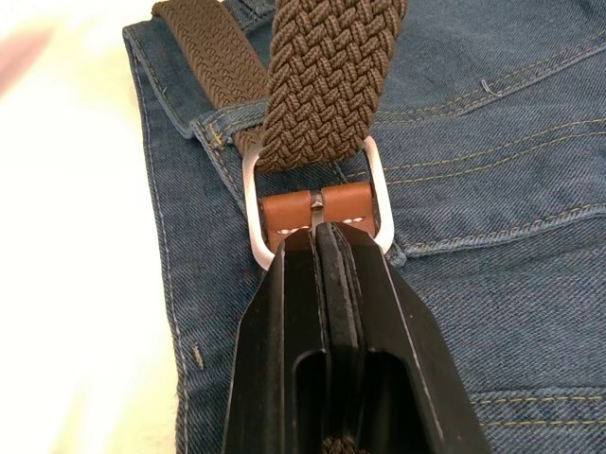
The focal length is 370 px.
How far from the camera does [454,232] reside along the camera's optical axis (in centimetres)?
11.7

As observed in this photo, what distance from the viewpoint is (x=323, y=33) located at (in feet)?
0.262

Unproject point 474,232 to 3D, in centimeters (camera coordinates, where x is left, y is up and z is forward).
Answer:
(-5.3, -0.3, 11.6)

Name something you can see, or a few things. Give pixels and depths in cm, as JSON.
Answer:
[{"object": "buckle", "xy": [253, 213], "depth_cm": 10.4}]

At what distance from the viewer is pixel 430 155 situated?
14.4 centimetres

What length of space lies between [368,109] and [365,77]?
11mm

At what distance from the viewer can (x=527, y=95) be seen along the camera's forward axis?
0.555ft

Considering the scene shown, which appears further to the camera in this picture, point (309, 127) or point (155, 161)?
point (155, 161)

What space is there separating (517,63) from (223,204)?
0.523 ft

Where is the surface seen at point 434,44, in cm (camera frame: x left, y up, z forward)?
(-6.9, 9.4, 20.0)

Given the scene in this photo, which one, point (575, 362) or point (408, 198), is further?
point (408, 198)

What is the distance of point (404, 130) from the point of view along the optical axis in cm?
15.4

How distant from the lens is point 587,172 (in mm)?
127

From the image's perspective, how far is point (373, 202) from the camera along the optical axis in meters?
0.105

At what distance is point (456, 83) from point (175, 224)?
0.144m

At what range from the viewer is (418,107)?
16.7 cm

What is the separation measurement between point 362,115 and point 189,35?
0.115 meters
